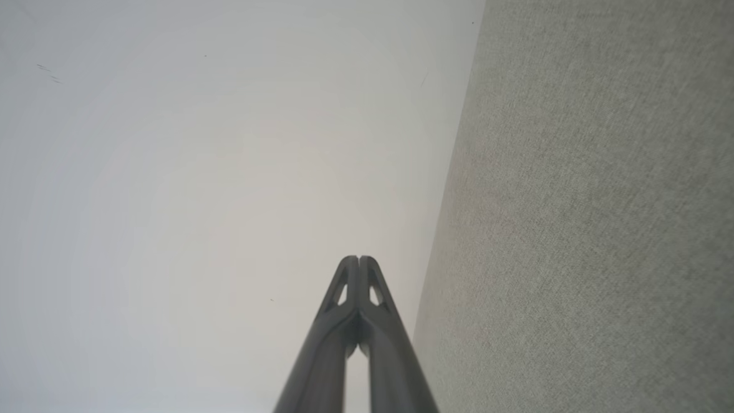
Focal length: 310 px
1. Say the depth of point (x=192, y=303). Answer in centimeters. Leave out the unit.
61.1
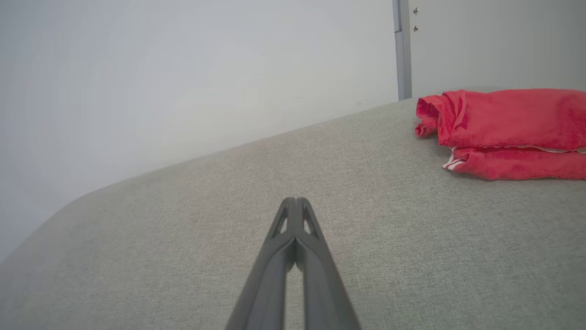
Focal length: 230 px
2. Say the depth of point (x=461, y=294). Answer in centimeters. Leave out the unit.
15.0
